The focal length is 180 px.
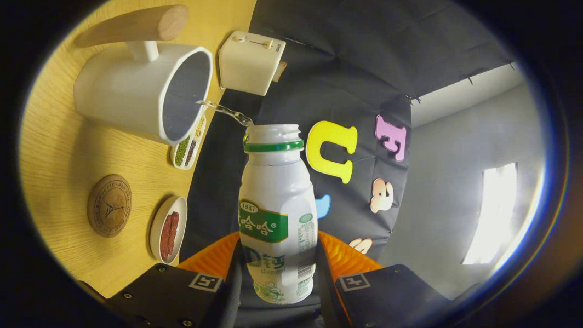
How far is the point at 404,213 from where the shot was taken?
6.992 feet

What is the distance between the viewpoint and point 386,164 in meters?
1.134

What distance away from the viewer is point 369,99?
1179 millimetres

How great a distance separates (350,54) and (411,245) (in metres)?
2.614

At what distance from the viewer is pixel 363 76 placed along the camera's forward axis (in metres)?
1.204

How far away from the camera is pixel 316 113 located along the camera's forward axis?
971 mm

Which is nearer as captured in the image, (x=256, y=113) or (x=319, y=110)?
(x=256, y=113)

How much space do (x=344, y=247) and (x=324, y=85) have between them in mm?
1124

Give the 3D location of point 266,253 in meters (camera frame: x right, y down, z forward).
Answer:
(-0.015, 0.064, 0.098)

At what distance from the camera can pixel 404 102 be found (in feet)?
4.620

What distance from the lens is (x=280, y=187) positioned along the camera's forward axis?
9.5cm

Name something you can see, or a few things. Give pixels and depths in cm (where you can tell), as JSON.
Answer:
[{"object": "white plastic bottle", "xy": [277, 199], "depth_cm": 9.4}, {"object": "wooden handle", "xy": [138, 24]}, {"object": "round brown coaster", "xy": [109, 206]}, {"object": "thin clear stream", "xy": [226, 111]}, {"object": "cream box-shaped appliance", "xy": [251, 62], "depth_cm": 51.1}, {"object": "white cup", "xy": [144, 92], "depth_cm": 6.6}]

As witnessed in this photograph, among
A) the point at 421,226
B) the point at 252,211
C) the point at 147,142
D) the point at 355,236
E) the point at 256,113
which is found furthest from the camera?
the point at 421,226

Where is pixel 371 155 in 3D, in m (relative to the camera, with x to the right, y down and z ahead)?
(0.525, -0.064, 1.093)

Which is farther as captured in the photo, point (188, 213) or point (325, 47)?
point (325, 47)

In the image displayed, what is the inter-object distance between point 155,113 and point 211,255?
104 millimetres

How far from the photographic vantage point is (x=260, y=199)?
94 millimetres

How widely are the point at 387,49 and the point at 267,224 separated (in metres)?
1.532
